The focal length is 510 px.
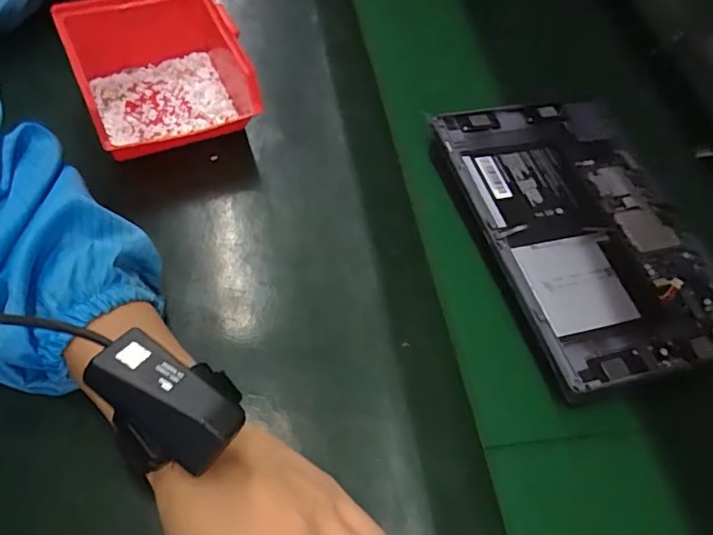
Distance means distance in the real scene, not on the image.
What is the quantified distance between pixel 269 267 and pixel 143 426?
0.166 meters

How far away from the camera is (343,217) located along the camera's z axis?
396mm

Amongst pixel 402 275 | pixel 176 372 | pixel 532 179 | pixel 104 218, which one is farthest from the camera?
pixel 532 179

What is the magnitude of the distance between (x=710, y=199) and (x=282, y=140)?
0.377 m

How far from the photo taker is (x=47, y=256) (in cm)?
27.2

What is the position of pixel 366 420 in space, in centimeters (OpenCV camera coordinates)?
(0.6, 9.7, 31.9)

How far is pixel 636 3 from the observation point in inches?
39.46

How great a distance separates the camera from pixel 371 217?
39.9 centimetres

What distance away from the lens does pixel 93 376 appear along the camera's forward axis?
0.216m

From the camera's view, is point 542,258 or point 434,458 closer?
point 434,458

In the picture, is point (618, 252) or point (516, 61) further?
point (516, 61)

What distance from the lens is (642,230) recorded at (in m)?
0.426

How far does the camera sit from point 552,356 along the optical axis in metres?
0.353

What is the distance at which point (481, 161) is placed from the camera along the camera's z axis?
43.8cm

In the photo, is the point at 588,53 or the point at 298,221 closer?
the point at 298,221

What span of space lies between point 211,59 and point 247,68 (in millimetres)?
95

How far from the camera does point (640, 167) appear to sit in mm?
466

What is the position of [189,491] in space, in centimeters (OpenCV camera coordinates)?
(-7.8, 10.4, 22.7)

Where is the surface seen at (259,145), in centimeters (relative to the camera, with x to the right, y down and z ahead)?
(-8.2, -10.1, 43.0)

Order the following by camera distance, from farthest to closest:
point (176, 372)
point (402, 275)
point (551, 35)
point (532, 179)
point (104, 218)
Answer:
point (551, 35) > point (532, 179) > point (402, 275) > point (104, 218) > point (176, 372)

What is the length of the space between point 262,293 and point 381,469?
14.1 centimetres

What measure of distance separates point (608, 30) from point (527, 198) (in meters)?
0.826
